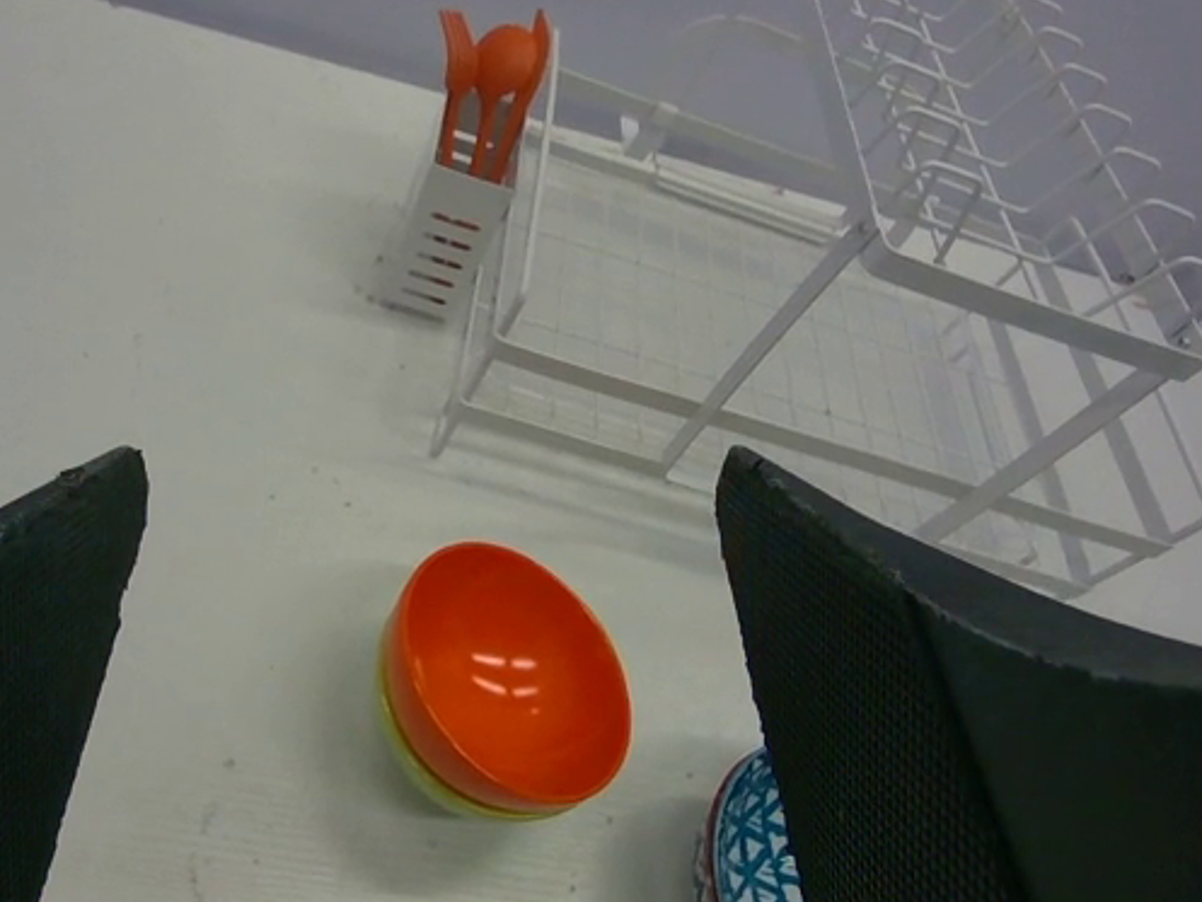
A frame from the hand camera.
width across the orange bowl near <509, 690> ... 4 inches.
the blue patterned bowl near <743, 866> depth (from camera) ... 15 inches.
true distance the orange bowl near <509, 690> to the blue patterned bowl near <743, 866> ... 5 inches.
